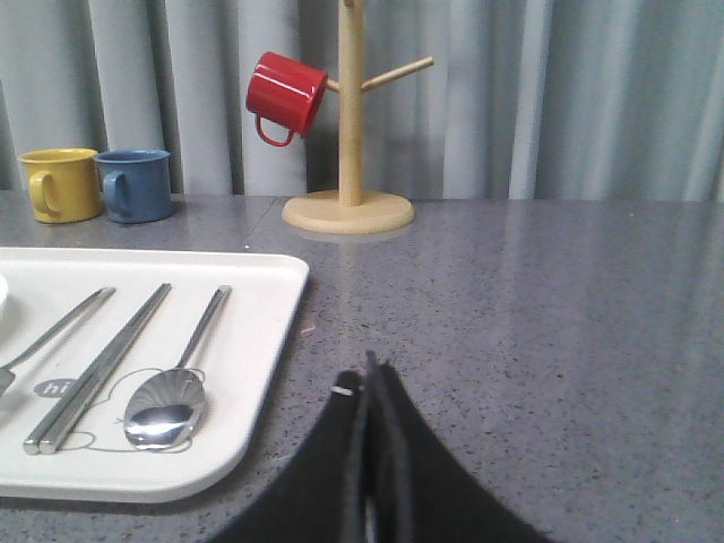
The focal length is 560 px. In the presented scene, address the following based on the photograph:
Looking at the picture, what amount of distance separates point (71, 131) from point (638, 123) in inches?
27.44

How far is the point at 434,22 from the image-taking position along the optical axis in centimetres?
64.8

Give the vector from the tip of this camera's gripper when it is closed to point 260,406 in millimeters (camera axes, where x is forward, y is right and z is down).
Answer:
(157, -51, 41)

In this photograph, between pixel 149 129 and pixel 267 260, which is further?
pixel 149 129

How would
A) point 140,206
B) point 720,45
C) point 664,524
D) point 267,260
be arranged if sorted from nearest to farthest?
point 664,524, point 267,260, point 140,206, point 720,45

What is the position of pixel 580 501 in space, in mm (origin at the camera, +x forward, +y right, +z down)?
(230, 91, 100)

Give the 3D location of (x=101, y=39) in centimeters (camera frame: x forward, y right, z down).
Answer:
(65.1, -29.8, -25.4)

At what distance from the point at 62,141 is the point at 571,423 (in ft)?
2.235

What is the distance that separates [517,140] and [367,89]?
21.2cm

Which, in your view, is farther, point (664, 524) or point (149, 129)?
point (149, 129)

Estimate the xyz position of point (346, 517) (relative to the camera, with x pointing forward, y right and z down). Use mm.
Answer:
(66, -1, 30)

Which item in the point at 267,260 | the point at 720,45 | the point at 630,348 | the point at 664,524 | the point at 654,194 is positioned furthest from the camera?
the point at 654,194

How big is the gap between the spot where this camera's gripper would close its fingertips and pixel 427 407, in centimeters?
18.1

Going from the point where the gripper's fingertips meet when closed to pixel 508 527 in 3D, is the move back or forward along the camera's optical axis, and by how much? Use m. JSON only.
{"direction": "back", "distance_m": 0.054}

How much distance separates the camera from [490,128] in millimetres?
681

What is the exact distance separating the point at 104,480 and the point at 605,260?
0.428 meters

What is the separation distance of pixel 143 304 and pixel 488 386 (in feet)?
0.796

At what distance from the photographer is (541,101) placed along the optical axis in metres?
0.657

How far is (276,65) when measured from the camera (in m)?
0.564

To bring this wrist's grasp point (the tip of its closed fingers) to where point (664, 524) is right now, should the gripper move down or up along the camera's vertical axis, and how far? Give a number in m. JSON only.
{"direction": "down", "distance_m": 0.072}

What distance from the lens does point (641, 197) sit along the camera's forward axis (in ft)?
2.335

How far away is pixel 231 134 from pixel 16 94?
25.8 centimetres

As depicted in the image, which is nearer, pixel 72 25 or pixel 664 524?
pixel 664 524

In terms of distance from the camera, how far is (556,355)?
1.115 ft

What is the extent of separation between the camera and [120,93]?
2.216ft

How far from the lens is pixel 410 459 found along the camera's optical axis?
79 mm

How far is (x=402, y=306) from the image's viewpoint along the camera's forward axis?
40.6 cm
